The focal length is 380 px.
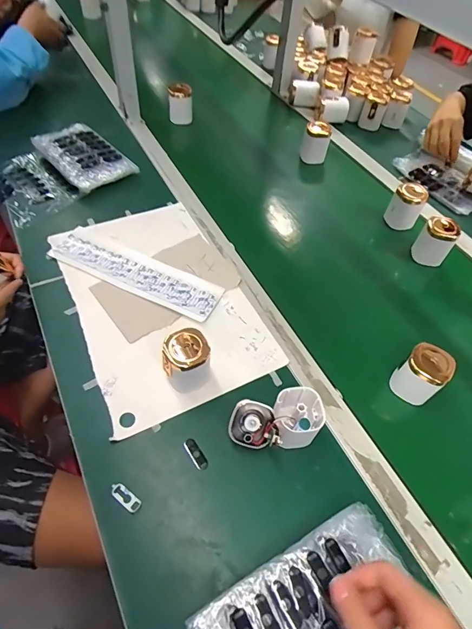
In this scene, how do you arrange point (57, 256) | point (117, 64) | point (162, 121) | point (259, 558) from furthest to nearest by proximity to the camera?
point (162, 121) > point (117, 64) > point (57, 256) > point (259, 558)

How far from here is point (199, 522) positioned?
16.78 inches

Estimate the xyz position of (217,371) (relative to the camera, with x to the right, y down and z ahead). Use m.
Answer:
(-0.026, 0.081, 0.537)

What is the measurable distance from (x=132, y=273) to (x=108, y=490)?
1.105 ft

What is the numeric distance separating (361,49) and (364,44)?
13 mm

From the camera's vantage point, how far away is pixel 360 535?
0.398 meters

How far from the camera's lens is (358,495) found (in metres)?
0.448

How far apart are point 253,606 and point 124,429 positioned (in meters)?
0.237

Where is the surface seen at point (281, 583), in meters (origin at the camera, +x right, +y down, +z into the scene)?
(0.044, 0.261, 0.368)

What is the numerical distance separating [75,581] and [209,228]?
97.8cm

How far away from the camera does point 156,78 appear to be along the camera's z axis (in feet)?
5.883

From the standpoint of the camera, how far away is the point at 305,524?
433 millimetres

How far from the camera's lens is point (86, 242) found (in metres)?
0.672

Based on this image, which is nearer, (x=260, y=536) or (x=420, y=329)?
(x=260, y=536)

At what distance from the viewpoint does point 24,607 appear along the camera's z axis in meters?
0.941

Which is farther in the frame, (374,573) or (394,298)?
(394,298)

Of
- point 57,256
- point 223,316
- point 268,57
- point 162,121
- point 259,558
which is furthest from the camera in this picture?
point 268,57

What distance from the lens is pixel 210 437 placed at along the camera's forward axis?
484 millimetres

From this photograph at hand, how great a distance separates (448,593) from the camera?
40.3cm

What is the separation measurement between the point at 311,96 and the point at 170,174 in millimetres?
479

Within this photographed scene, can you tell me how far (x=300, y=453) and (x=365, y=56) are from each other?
1.104 m

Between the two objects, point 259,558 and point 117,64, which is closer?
point 259,558

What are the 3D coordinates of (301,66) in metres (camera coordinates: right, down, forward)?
(0.182, -0.686, 1.048)
